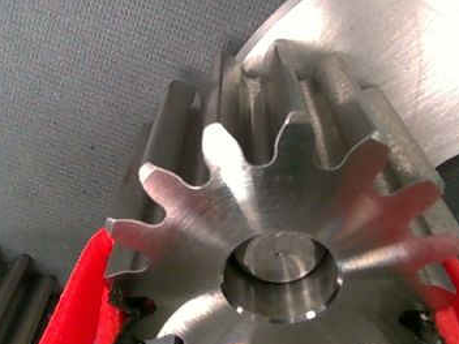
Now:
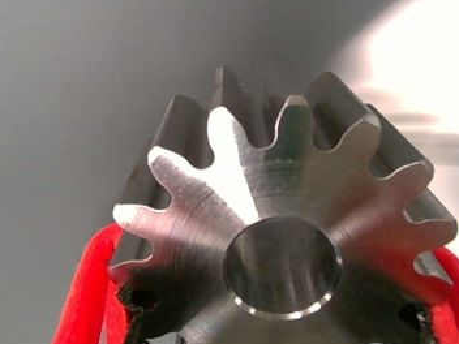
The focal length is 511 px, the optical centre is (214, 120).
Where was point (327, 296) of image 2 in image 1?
moved
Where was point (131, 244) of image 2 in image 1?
on the gripper
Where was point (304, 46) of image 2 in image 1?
[145, 38]
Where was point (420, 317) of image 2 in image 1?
on the gripper
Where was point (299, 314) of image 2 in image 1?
moved
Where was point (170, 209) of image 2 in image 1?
moved
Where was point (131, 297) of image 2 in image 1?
on the gripper
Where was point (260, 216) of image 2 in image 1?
moved
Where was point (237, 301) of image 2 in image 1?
moved
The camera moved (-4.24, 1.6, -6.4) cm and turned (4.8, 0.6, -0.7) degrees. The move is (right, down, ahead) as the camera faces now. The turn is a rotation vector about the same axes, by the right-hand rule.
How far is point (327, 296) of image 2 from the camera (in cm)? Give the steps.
In image 1: it moved, so can't triangulate
Estimated depth ≈ 7.3 cm
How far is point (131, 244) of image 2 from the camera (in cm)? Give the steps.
In image 1: it moves with the camera, so can't triangulate
Estimated depth ≈ 7.3 cm
